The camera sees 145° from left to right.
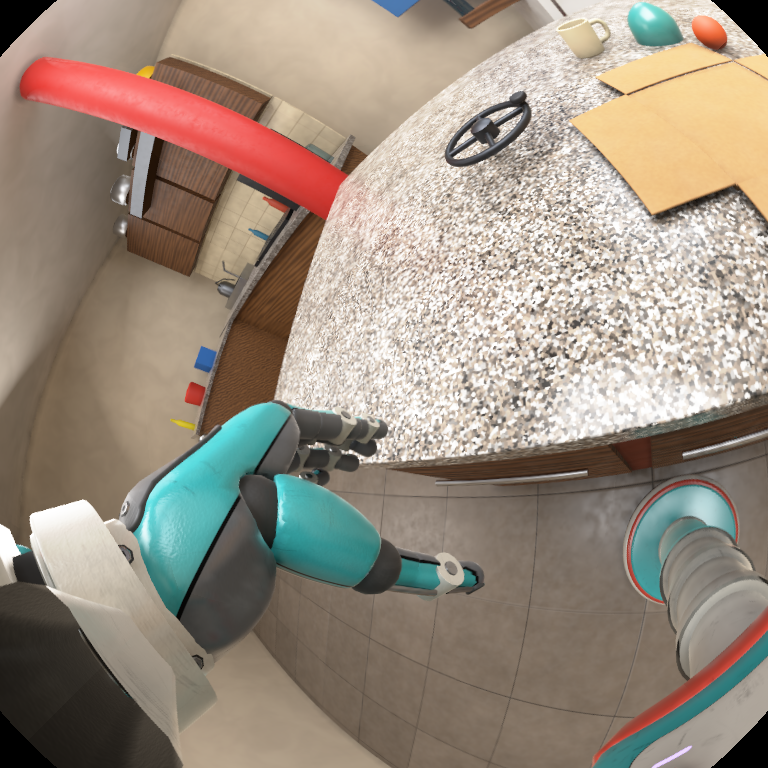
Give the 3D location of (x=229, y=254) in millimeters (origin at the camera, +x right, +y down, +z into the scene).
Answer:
(-1803, -1511, 3012)

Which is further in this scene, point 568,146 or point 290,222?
point 290,222

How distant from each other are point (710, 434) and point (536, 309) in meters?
0.439

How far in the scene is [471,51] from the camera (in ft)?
3.951

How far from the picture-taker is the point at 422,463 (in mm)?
312

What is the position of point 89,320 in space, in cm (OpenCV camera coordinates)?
(-363.4, -78.4, 243.6)

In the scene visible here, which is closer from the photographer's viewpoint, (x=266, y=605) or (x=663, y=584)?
(x=266, y=605)

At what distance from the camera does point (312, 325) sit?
658mm

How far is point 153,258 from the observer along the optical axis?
275.0 cm

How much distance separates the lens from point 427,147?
0.542 metres

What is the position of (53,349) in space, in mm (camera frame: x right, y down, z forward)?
(-3795, -396, 1976)

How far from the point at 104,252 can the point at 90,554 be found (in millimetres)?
4708

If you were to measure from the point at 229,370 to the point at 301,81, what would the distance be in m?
2.907

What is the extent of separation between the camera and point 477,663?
0.853 meters

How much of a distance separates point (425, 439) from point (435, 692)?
5.063ft

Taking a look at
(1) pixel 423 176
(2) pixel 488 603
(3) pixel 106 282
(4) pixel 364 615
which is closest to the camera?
(1) pixel 423 176

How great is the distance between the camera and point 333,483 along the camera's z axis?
209.1 centimetres

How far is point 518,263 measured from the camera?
0.268 meters

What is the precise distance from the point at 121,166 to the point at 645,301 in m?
4.115

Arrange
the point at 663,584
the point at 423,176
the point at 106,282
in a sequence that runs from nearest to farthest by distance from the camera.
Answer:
the point at 663,584, the point at 423,176, the point at 106,282

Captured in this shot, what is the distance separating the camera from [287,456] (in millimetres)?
68

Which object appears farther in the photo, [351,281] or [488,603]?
[488,603]

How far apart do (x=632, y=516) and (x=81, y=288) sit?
4.975 m
